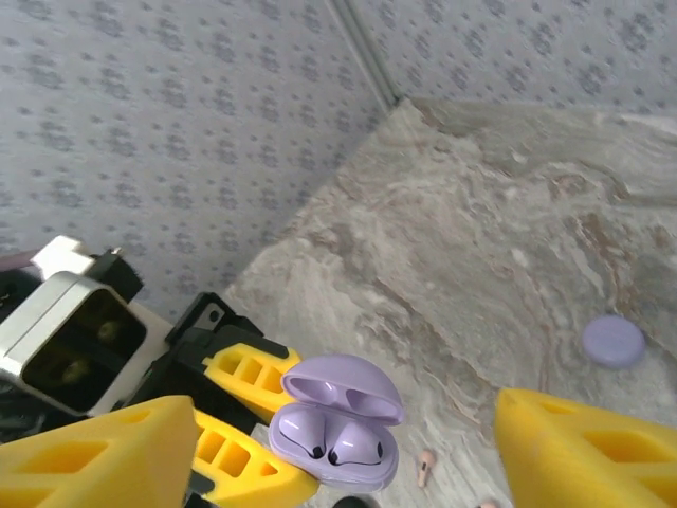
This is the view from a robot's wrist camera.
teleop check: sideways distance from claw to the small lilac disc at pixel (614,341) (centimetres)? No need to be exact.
Right 25cm.
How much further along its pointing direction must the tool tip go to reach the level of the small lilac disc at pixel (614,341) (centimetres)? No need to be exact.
23cm.
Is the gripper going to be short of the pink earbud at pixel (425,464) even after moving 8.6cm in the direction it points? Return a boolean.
True
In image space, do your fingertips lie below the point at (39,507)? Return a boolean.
False.
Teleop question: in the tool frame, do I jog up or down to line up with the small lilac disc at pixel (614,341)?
Down.
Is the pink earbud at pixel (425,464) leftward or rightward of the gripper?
Right.
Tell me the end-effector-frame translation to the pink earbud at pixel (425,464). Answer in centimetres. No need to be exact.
Right 8cm, then down 28cm, then forward 20cm.
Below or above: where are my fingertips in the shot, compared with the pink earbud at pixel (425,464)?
Above.
